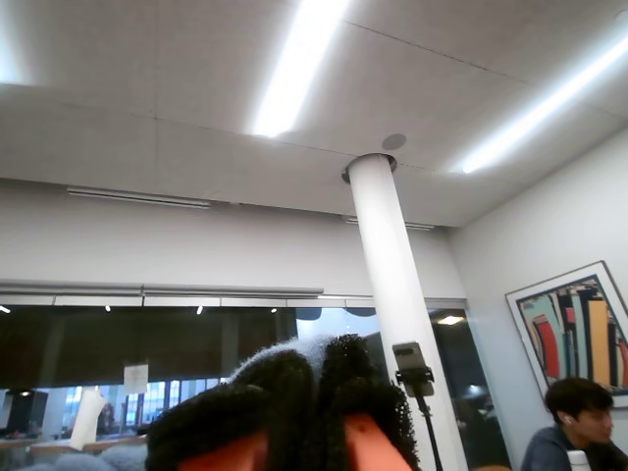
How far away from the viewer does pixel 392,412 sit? The scene depth at pixel 392,412 is 93 millimeters.
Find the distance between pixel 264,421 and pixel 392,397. Taking depth into account, pixel 264,421 and pixel 392,397 are 37 millimeters apart.
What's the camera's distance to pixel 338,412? Pixel 338,412 lies at roughly 88 millimeters from the camera.
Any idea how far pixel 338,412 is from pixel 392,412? distance from pixel 338,412 to pixel 392,412 is roughly 17 millimeters
